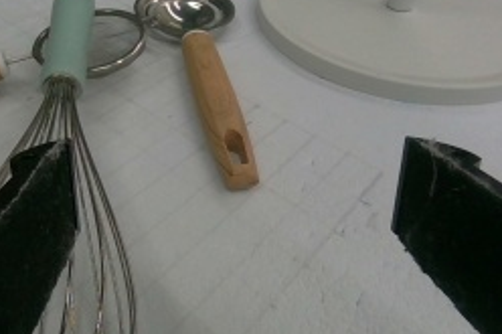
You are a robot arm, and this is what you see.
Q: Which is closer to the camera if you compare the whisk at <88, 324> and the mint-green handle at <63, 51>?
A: The whisk
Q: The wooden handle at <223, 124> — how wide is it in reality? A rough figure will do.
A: 19 mm
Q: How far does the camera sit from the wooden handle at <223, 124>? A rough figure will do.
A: 217 mm
